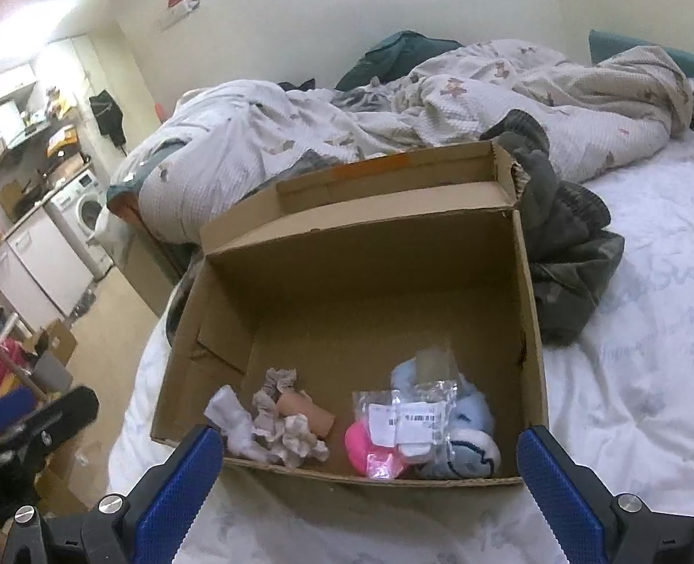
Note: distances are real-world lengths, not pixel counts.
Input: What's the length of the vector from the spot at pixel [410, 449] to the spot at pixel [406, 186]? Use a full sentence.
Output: The vector from the spot at pixel [410, 449] to the spot at pixel [406, 186] has a length of 31.6 centimeters.
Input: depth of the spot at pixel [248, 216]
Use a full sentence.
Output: The z-distance from the camera to the spot at pixel [248, 216] is 41.2 centimeters.
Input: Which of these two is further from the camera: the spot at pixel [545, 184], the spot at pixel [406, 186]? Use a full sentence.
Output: Seen from the camera, of the spot at pixel [545, 184] and the spot at pixel [406, 186] the further one is the spot at pixel [406, 186].
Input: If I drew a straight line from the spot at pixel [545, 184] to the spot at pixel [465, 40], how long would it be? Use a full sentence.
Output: Between the spot at pixel [545, 184] and the spot at pixel [465, 40], the distance is 146.8 centimeters.
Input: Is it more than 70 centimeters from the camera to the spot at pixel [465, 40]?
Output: yes
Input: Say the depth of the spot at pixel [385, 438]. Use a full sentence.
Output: In this image, the depth of the spot at pixel [385, 438] is roughly 21.0 centimeters.
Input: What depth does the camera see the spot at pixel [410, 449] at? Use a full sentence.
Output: Relative to the camera, the spot at pixel [410, 449] sits at a depth of 20.2 centimeters.
